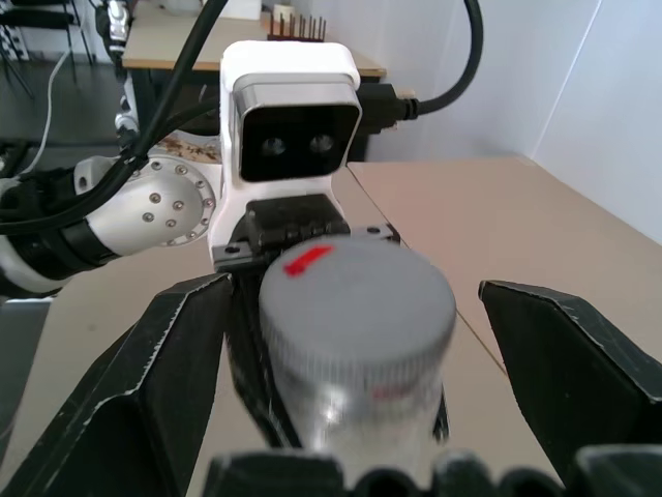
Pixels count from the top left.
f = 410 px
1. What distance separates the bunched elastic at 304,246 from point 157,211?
This photo doesn't show any bunched elastic.
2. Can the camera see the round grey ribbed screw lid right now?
yes
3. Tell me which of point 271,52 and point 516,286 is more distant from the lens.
Point 271,52 is the farther one.
